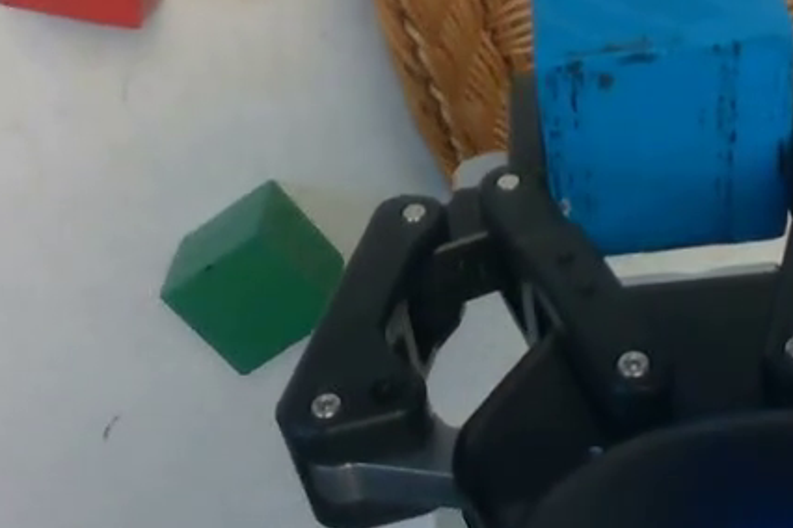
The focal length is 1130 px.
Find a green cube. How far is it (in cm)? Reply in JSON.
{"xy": [252, 276], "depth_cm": 44.3}
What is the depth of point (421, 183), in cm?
48.2
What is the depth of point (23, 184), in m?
0.470
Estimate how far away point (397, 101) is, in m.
0.463
